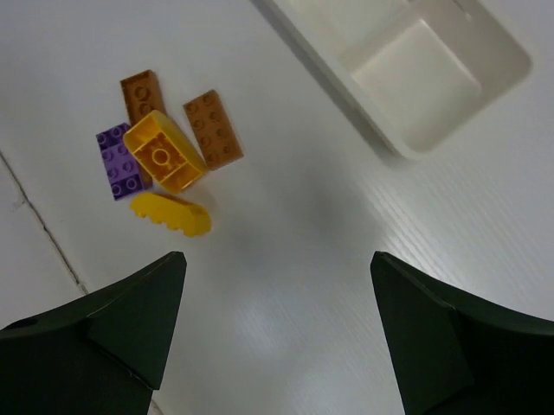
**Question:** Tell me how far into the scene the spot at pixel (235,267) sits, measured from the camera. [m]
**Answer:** 0.297 m.

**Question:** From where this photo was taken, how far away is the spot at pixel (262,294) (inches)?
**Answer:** 11.5 in.

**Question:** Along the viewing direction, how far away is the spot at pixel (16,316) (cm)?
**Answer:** 33.6 cm.

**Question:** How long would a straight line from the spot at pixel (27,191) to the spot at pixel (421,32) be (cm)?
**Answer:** 39.1 cm.

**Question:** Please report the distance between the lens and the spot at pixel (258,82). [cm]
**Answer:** 29.3 cm.

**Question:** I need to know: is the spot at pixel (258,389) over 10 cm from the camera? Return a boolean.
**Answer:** True

